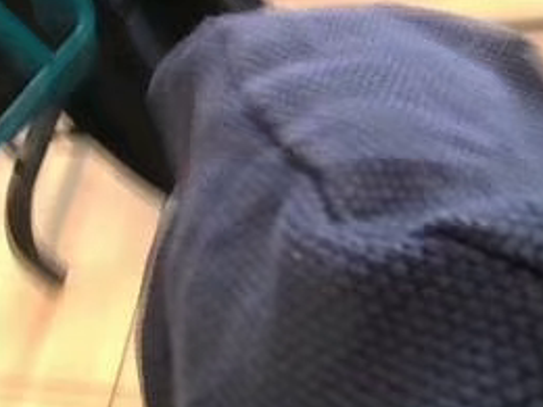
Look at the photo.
Give the depth of the knit at column 500, row 334 relative to the camera. Tell me briefly.
Estimated at 8.4 centimeters.

how much behind the spot at pixel column 303, row 382 is the spot at pixel column 301, row 21
Tell me briefly.
Close to 3.3 centimeters.

Quick one: depth of the spot at pixel column 402, row 17? Answer in a sentence.
I'd say 13.4 centimeters.

how far is it the spot at pixel column 303, row 382 to the knit at column 500, row 334
Answer in a sentence.
It comes to 2.2 centimeters.

Roughly how far is the spot at pixel column 460, row 34 from the spot at pixel column 301, row 21 in the actual scene? Tell me briefly.
Somewhere around 3.0 centimeters.

Distance of the spot at pixel column 17, row 397 from the lens? Answer in a sentence.
I'd estimate 106.9 centimeters.

I need to know which is nearer the camera, the spot at pixel column 9, row 405 or the spot at pixel column 460, row 34. Answer in a sentence.
The closer one is the spot at pixel column 460, row 34.

